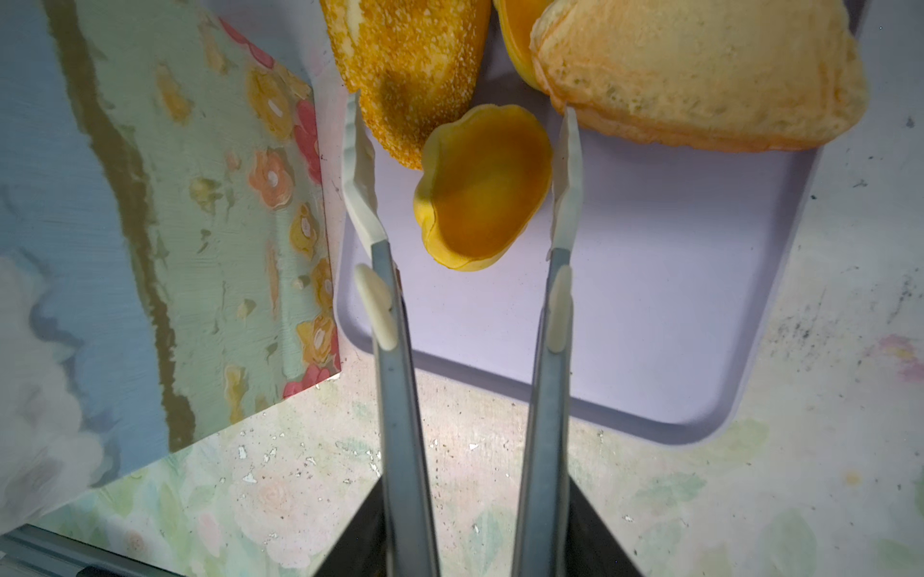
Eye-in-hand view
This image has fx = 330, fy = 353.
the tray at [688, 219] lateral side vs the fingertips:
Right
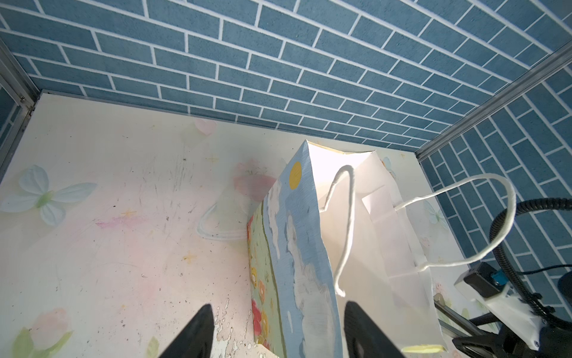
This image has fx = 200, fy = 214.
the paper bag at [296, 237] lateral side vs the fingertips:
Right
